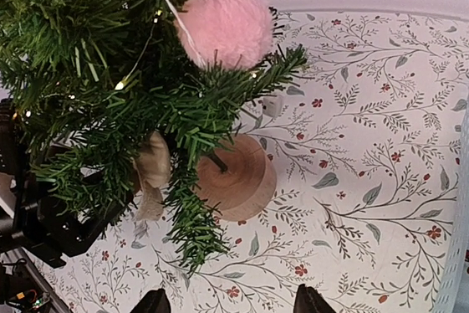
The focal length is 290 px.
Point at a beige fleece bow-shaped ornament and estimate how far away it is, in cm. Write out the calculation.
Location: (153, 162)
Edges: (138, 176), (170, 175)
Size in the image = sqrt((170 - 138)^2 + (176 - 175)^2) = 32 px
Physical size ≈ 2.6 cm
Distance = focal length * physical size / size in the image = 290 * 2.6 / 32 = 23.6 cm
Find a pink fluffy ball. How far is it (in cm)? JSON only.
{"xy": [227, 20], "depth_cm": 14.0}
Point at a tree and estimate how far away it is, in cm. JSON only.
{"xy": [77, 32], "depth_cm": 10.1}
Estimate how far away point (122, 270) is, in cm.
41.2
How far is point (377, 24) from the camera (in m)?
0.420
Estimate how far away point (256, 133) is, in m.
0.425
